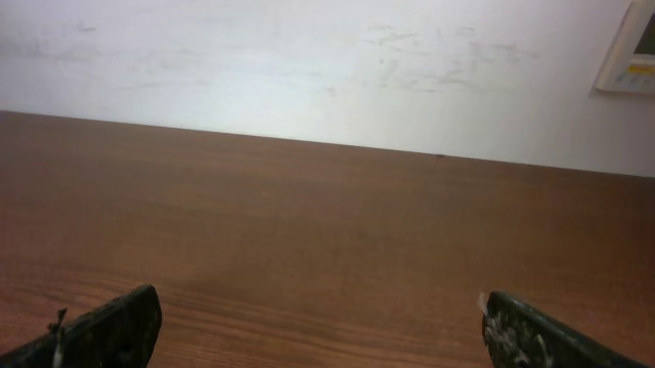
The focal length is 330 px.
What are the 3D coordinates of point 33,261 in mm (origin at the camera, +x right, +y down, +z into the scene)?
(-293, 79, 331)

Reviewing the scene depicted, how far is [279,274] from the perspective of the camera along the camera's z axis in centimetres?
33.4

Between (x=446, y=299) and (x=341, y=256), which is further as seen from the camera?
(x=341, y=256)

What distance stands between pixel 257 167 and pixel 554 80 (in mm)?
492

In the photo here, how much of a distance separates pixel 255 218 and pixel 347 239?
0.386 ft

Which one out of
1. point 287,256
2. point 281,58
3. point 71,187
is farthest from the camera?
point 281,58

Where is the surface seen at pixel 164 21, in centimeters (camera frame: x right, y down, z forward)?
(-27.4, -27.6, 56.4)

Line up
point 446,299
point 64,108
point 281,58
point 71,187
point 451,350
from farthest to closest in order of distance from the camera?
1. point 64,108
2. point 281,58
3. point 71,187
4. point 446,299
5. point 451,350

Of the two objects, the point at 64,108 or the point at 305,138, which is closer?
the point at 305,138

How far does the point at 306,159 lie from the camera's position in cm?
56.3

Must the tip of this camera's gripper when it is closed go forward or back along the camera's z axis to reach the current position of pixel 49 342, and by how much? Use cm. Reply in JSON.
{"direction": "back", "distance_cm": 3.4}

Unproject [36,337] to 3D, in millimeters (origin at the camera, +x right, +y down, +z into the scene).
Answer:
(-228, 122, 261)

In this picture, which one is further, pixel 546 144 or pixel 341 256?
pixel 546 144

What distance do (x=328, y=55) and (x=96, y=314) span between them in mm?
541

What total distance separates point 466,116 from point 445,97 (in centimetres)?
5.0

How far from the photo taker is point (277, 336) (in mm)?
273

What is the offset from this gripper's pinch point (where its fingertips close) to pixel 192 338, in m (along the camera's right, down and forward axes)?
(-0.106, 0.091, 0.172)

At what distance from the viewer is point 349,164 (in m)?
0.56

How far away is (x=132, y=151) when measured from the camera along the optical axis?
55.7 cm

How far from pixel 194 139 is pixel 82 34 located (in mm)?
274

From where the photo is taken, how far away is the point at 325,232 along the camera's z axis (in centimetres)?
39.6

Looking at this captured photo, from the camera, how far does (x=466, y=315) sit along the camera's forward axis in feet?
0.98

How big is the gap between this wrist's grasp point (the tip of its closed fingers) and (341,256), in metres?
0.27

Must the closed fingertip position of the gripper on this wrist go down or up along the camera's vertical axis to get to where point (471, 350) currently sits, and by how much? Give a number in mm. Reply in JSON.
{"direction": "down", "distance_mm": 102}

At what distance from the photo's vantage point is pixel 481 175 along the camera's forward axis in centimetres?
54.6

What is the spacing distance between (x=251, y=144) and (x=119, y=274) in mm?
334

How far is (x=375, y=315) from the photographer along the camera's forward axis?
296 mm
